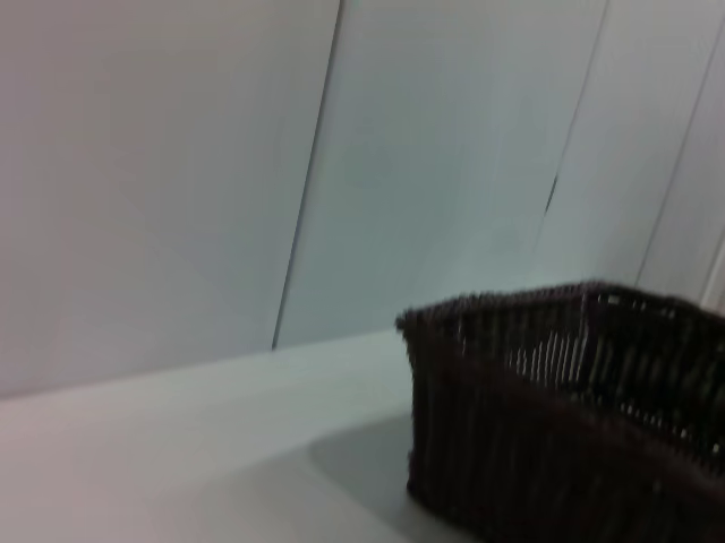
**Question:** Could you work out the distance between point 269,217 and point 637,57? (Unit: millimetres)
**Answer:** 434

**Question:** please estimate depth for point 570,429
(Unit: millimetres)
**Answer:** 313

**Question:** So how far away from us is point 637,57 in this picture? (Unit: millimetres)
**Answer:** 681

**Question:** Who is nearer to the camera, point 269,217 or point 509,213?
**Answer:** point 269,217

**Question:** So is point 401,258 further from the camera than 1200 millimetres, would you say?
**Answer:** no

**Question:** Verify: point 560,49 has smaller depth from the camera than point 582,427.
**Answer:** no

